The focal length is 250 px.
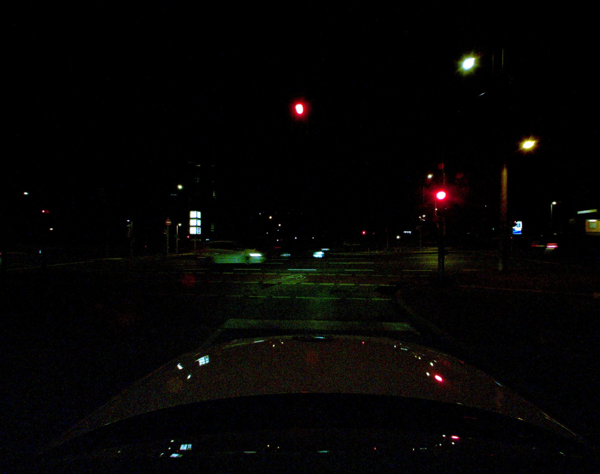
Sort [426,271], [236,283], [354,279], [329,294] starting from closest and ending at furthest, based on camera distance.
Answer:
[329,294]
[236,283]
[354,279]
[426,271]

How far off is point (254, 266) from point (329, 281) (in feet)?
22.5

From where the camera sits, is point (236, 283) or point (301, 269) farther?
point (301, 269)

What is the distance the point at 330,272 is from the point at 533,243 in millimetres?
16123

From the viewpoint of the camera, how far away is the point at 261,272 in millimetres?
12164

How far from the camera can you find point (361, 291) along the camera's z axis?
7.60m

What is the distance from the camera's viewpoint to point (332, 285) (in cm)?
871

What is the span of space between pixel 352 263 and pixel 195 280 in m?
9.68

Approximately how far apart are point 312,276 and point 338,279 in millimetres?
1245

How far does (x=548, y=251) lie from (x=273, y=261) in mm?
18943

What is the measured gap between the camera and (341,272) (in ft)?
41.0

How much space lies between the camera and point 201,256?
16.0 meters

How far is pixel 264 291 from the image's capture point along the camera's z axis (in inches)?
308

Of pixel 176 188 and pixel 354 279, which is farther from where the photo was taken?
pixel 176 188

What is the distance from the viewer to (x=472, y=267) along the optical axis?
13.5 meters

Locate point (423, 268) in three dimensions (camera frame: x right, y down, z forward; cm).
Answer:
(661, 168, 1347)

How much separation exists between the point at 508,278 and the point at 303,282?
7250 millimetres

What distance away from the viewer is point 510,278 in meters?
8.69

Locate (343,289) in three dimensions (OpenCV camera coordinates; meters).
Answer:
(1.37, 1.64, 7.93)

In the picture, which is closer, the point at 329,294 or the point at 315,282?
the point at 329,294

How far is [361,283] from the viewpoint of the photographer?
9.14 metres

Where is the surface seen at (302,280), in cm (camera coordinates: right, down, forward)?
(8, 166, 984)

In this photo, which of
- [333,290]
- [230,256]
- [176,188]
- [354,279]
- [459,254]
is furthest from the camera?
[176,188]
